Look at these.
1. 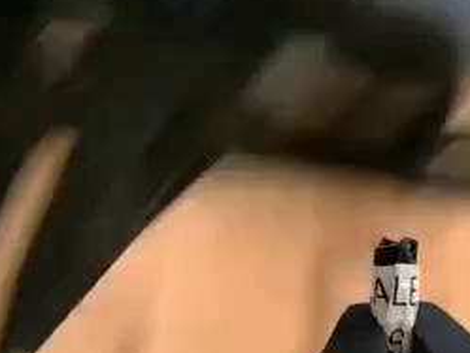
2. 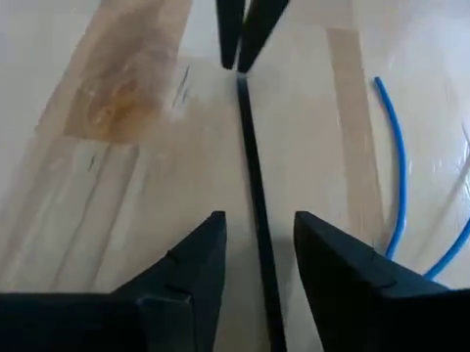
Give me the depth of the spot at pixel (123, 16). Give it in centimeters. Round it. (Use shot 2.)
16 centimeters.
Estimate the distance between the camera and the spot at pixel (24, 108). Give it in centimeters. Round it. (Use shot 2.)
13 centimeters.
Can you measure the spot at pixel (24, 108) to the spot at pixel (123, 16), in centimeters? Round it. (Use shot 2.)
7 centimeters.
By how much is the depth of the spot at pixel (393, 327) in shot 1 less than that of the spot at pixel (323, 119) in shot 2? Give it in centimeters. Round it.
5 centimeters.
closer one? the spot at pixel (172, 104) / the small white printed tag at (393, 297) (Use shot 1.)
The small white printed tag at (393, 297).
